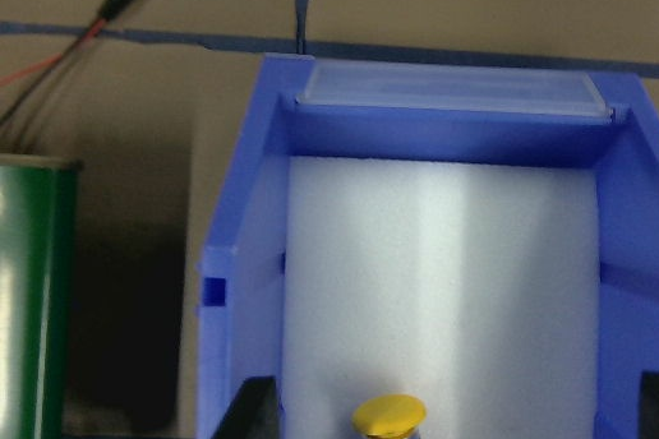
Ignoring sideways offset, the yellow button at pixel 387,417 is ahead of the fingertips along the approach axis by 0.131 meters.
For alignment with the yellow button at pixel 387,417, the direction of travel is left.
